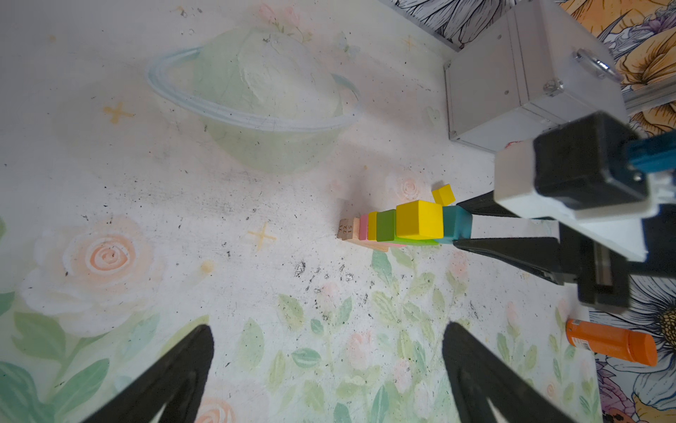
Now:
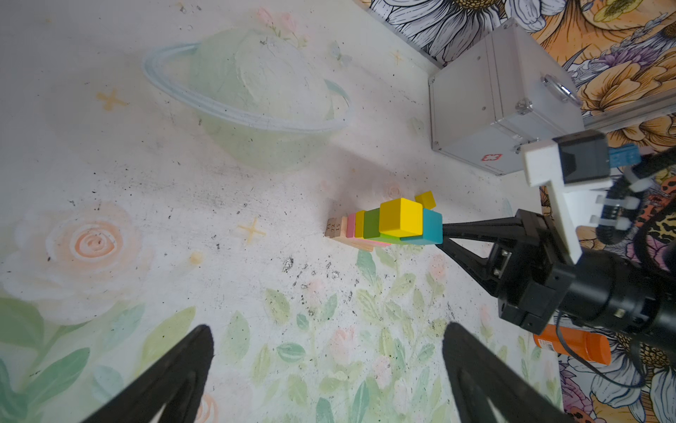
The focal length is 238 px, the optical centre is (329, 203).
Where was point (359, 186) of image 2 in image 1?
[372, 183]
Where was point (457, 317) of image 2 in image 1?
[481, 316]
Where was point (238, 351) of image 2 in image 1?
[253, 358]
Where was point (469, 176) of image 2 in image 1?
[491, 166]
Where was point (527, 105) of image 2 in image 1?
[557, 86]
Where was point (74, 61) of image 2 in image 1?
[80, 76]
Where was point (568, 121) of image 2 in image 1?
[605, 99]
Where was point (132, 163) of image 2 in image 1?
[140, 175]
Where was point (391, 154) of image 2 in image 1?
[405, 148]
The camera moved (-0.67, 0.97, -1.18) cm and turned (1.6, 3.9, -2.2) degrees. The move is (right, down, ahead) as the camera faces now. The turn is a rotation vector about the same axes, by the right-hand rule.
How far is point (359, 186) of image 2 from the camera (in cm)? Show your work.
In image 1: (372, 183)
Lens distortion: small
With the camera's turn undone = (372, 183) rotated by (-1.6, -3.9, 2.2) degrees = (356, 191)
Shift in y = 191 - 186 = 5 px, too small to triangulate
Depth ~ 37.5 cm
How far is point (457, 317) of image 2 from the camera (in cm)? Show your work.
In image 1: (481, 316)
Lens distortion: small, but non-square pixels can throw off triangulation
Depth ~ 43.4 cm
